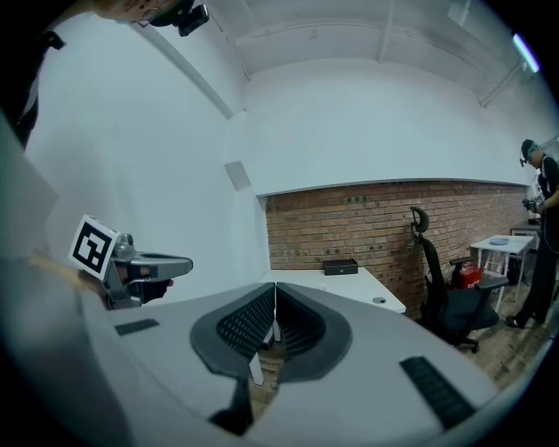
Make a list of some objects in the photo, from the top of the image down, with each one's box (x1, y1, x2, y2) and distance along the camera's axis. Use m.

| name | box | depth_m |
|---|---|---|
| black box | [323, 259, 358, 276] | 0.850 |
| white side table | [259, 267, 406, 313] | 0.635 |

